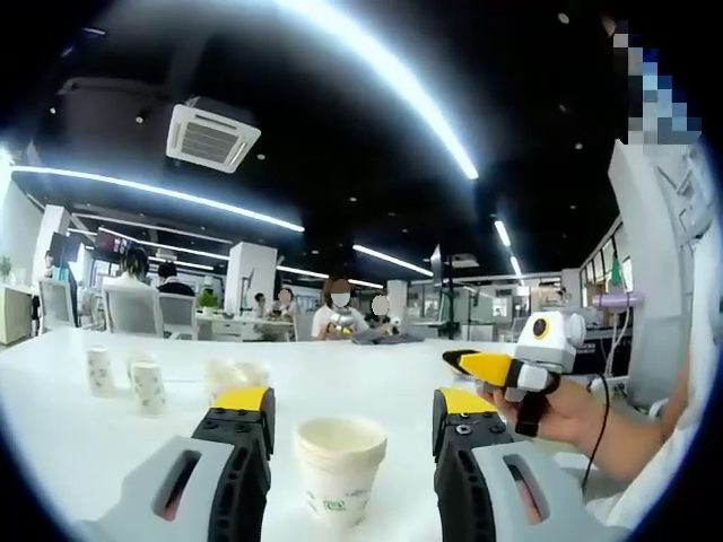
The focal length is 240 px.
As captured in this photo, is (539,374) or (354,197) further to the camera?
(354,197)

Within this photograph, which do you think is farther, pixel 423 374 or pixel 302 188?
pixel 302 188

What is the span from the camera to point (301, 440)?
0.136 meters

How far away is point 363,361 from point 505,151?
262.1cm

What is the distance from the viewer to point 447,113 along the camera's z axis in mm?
1676

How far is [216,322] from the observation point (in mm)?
2238

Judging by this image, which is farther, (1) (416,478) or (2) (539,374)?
(1) (416,478)

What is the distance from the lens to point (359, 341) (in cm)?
139.6

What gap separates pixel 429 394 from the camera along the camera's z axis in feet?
1.692

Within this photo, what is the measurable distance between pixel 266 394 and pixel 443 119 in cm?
226.3

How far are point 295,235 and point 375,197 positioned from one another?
2115mm

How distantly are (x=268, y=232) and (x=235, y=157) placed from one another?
258.2 centimetres

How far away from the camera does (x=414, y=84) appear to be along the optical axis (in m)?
1.291

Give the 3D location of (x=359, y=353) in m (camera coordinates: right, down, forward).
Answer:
(0.001, 0.327, 1.071)

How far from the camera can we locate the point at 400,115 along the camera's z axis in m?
1.798

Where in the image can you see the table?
(373,366)

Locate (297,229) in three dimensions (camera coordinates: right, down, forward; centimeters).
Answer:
(-118.0, -101.6, 438.8)

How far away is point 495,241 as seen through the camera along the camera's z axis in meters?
4.270
